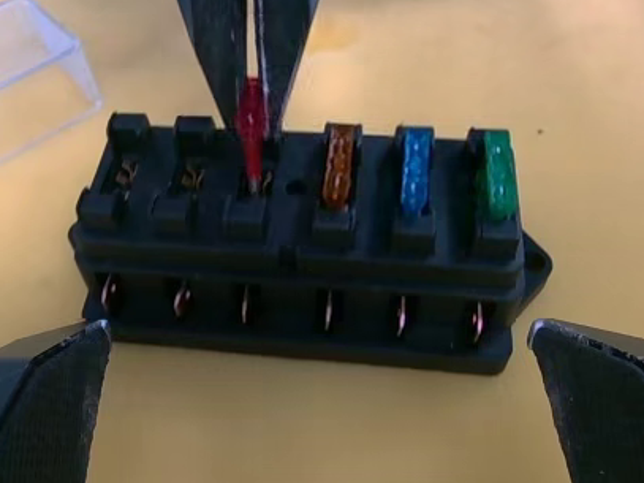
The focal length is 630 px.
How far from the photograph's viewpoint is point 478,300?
0.127 m

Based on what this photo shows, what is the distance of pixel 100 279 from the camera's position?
0.437ft

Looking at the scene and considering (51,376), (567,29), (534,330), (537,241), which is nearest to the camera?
(51,376)

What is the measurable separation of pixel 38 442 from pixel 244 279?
0.209 feet

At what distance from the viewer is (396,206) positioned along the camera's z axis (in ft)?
0.428

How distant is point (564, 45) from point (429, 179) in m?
0.106

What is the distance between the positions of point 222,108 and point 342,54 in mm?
94

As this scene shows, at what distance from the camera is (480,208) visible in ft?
0.417

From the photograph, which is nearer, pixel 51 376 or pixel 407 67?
pixel 51 376

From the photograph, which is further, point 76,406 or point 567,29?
point 567,29

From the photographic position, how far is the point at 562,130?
7.36 inches

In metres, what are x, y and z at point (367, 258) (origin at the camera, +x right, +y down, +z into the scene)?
(0.009, 0.004, 0.124)

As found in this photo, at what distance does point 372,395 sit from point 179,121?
0.073 meters

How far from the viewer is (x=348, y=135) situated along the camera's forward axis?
13.3 centimetres

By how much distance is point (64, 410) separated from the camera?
0.077m

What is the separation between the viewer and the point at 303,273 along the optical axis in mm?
128

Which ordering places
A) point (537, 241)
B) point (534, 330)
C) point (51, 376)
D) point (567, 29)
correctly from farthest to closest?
1. point (567, 29)
2. point (537, 241)
3. point (534, 330)
4. point (51, 376)

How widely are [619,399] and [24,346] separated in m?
0.077

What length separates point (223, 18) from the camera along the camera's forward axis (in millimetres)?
117

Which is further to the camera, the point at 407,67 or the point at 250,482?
the point at 407,67

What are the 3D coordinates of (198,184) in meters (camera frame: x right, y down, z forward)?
(-0.027, -0.012, 0.133)

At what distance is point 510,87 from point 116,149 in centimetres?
12.3

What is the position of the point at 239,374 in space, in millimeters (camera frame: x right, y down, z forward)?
(-19, 30, 138)
